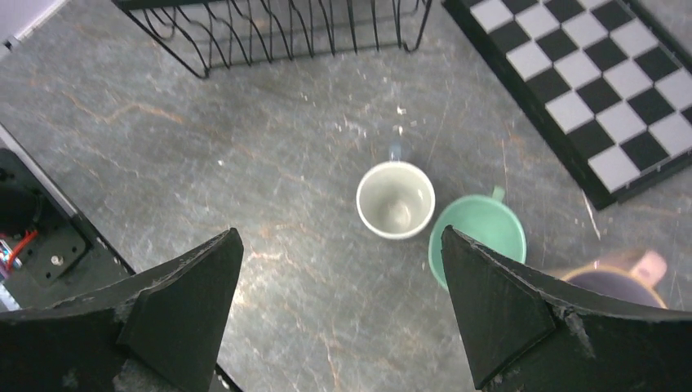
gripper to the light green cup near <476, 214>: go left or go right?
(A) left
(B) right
B
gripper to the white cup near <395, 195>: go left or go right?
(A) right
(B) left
A
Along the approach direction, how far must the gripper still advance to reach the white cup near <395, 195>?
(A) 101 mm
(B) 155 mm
B
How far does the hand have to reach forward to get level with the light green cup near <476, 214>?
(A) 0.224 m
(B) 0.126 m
B
